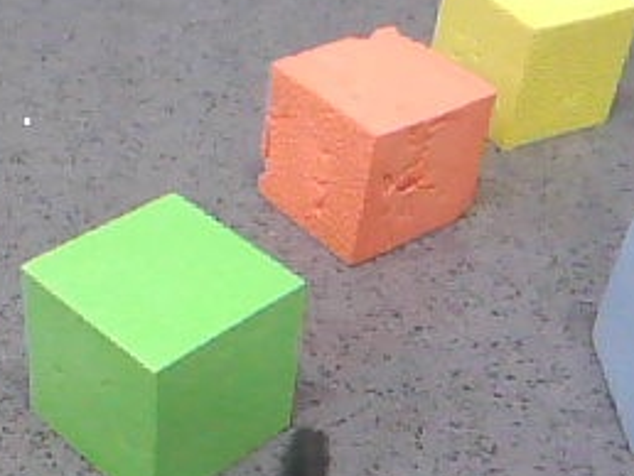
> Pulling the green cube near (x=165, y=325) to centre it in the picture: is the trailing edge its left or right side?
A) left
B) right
A
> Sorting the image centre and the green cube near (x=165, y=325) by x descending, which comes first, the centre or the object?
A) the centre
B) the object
A
